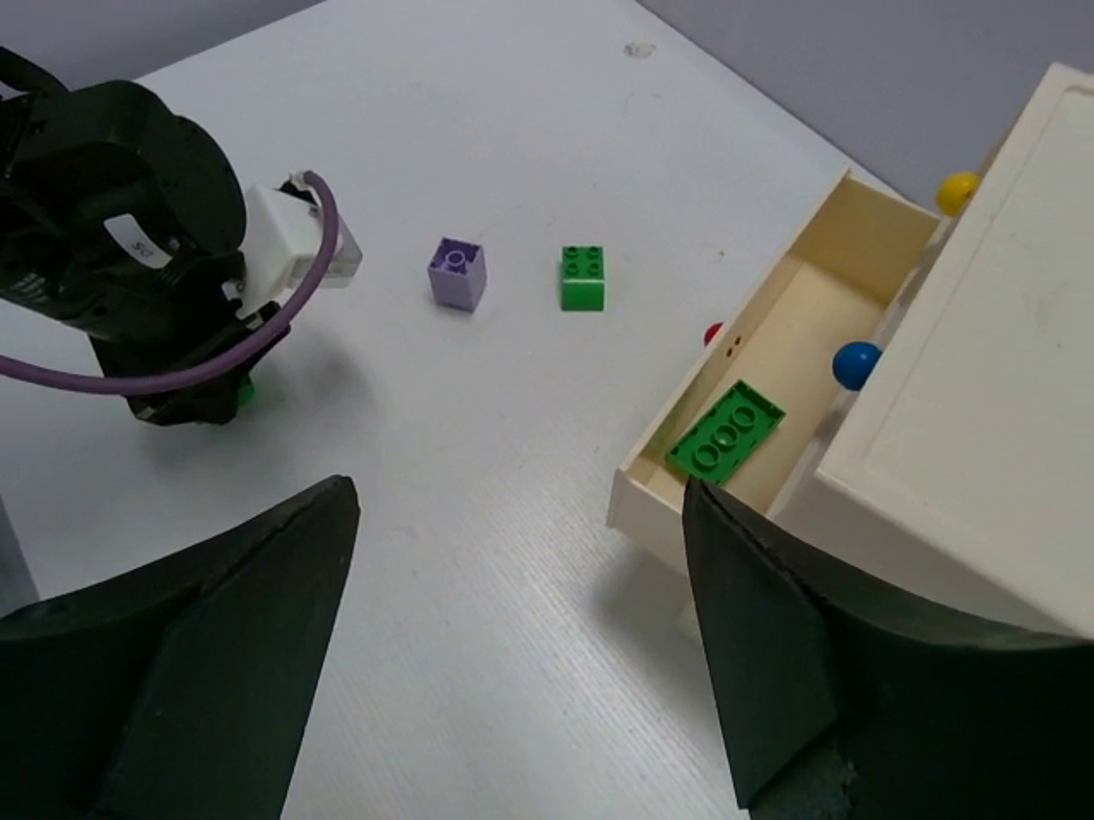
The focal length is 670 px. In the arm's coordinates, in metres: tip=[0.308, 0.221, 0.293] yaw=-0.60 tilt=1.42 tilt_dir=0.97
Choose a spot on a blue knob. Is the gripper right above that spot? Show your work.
Blue knob: pixel (852, 363)
Going straight down, the gripper lands at: (534, 687)
Error right in the image ≈ 0.119 m
Error up in the image ≈ 0.084 m
Image right, in the arm's axes = (cos(yaw), sin(yaw)) = (cos(-0.60), sin(-0.60)) = (0.825, -0.565)
Image up, in the arm's axes = (-sin(yaw), cos(yaw)) = (0.565, 0.825)
Move = error right × image right + error up × image up = 0.119 × (0.825, -0.565) + 0.084 × (0.565, 0.825) = (0.146, 0.002) m
Goal = tip + move = (0.308, 0.221) + (0.146, 0.002) = (0.454, 0.223) m
Distance to move = √(0.146² + 0.002²) = 0.146 m
Lined up (within 0.02 m)? 0.146 ≥ 0.02, so no
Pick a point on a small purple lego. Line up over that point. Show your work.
Small purple lego: pixel (457, 269)
Going straight down, the gripper lands at: (534, 687)
Error right in the image ≈ -0.061 m
Error up in the image ≈ 0.277 m
Image right, in the arm's axes = (cos(yaw), sin(yaw)) = (cos(-0.60), sin(-0.60)) = (0.825, -0.565)
Image up, in the arm's axes = (-sin(yaw), cos(yaw)) = (0.565, 0.825)
Move = error right × image right + error up × image up = -0.061 × (0.825, -0.565) + 0.277 × (0.565, 0.825) = (0.106, 0.263) m
Goal = tip + move = (0.308, 0.221) + (0.106, 0.263) = (0.414, 0.484) m
Distance to move = √(0.106² + 0.263²) = 0.284 m
Lined up to begin with (within 0.02 m)? 0.284 ≥ 0.02, so no
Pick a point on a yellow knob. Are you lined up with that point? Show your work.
Yellow knob: pixel (951, 187)
Going straight down, the gripper lands at: (534, 687)
Error right in the image ≈ 0.184 m
Error up in the image ≈ 0.179 m
Image right, in the arm's axes = (cos(yaw), sin(yaw)) = (cos(-0.60), sin(-0.60)) = (0.825, -0.565)
Image up, in the arm's axes = (-sin(yaw), cos(yaw)) = (0.565, 0.825)
Move = error right × image right + error up × image up = 0.184 × (0.825, -0.565) + 0.179 × (0.565, 0.825) = (0.253, 0.044) m
Goal = tip + move = (0.308, 0.221) + (0.253, 0.044) = (0.561, 0.265) m
Distance to move = √(0.253² + 0.044²) = 0.257 m
Lined up (within 0.02 m)? 0.257 ≥ 0.02, so no
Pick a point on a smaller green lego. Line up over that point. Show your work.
Smaller green lego: pixel (583, 263)
Going straight down, the gripper lands at: (534, 687)
Error right in the image ≈ 0.031 m
Error up in the image ≈ 0.297 m
Image right, in the arm's axes = (cos(yaw), sin(yaw)) = (cos(-0.60), sin(-0.60)) = (0.825, -0.565)
Image up, in the arm's axes = (-sin(yaw), cos(yaw)) = (0.565, 0.825)
Move = error right × image right + error up × image up = 0.031 × (0.825, -0.565) + 0.297 × (0.565, 0.825) = (0.193, 0.228) m
Goal = tip + move = (0.308, 0.221) + (0.193, 0.228) = (0.501, 0.449) m
Distance to move = √(0.193² + 0.228²) = 0.299 m
Lined up to begin with (within 0.02 m)? 0.299 ≥ 0.02, so no
